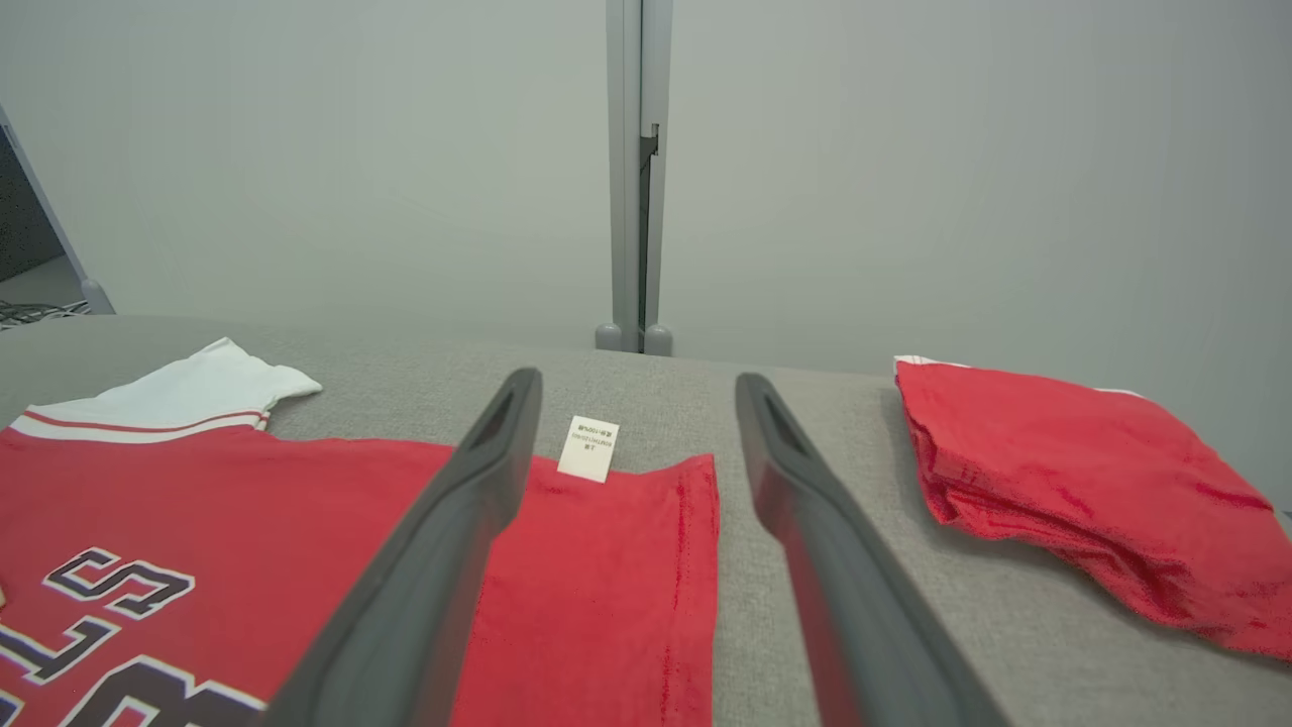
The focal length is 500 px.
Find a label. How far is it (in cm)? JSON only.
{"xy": [589, 440], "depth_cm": 25.8}
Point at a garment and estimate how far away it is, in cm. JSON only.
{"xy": [195, 531], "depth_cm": 22.2}
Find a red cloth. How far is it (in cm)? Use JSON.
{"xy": [1065, 468], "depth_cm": 22.0}
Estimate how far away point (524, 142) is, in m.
0.60
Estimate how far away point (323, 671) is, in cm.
5.1
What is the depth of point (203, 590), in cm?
19.7
